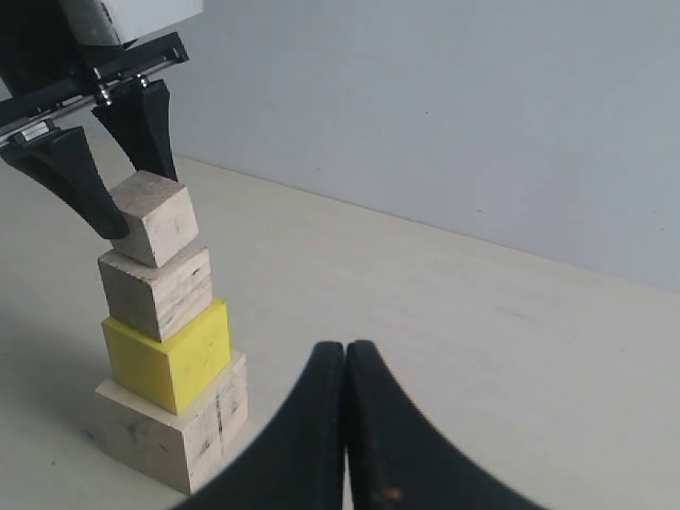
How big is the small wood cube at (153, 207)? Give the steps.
True size ≈ 6.1 cm
Edges: (153, 173), (155, 265)
Size in pixels = √((155 - 153)² + (265 - 173)²) = 92 px
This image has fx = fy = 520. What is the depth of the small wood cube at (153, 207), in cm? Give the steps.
Depth = focal length · true size / size in pixels = 520 · 6.1 / 92 = 34.5 cm
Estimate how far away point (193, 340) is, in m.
0.358
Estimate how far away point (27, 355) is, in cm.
50.1
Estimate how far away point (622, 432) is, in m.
0.475
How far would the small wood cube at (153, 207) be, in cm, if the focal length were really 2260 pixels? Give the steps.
Depth = focal length · true size / size in pixels = 2260 · 6.1 / 92 = 149.8 cm
